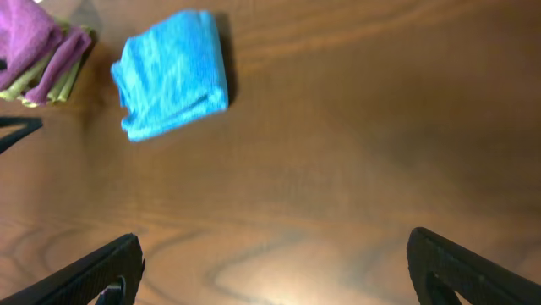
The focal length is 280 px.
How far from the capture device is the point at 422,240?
0.281ft

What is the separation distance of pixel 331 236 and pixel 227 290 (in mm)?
113

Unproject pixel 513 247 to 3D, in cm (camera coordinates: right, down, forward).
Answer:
(16.1, 6.3, 17.8)

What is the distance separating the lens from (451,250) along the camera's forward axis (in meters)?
0.074

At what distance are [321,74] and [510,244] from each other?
19.9 centimetres

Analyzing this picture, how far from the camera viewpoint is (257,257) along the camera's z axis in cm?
25.4

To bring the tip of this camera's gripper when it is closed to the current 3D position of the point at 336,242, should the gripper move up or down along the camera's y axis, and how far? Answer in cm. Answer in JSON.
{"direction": "down", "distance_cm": 4.1}

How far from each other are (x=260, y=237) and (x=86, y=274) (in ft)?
0.654

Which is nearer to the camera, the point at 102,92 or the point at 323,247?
the point at 323,247

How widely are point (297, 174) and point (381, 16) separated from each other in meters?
0.172

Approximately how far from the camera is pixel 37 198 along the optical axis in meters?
0.443

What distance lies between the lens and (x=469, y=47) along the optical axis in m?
0.221

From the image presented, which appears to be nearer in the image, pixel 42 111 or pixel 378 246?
pixel 378 246

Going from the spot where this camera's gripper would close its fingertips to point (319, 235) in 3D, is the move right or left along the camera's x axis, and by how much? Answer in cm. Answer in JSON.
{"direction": "right", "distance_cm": 4.5}

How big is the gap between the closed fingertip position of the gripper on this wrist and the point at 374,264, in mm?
152

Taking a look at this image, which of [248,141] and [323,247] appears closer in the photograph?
[323,247]

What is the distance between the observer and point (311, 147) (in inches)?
10.17

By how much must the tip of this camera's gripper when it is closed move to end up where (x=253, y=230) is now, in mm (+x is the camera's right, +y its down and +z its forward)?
(-14, 41, 168)

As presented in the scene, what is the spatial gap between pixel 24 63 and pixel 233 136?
39.8cm

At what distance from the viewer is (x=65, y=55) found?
459 millimetres

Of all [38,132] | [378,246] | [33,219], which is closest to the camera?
[378,246]

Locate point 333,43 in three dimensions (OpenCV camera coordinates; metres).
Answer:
(0.066, -0.109, 0.277)

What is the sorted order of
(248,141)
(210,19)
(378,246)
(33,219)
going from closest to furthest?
(378,246) < (248,141) < (210,19) < (33,219)

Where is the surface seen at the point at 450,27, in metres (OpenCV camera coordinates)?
(0.156, -0.105, 0.231)

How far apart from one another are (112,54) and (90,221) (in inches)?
10.70

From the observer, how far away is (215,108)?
311mm

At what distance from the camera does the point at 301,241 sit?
0.240 meters
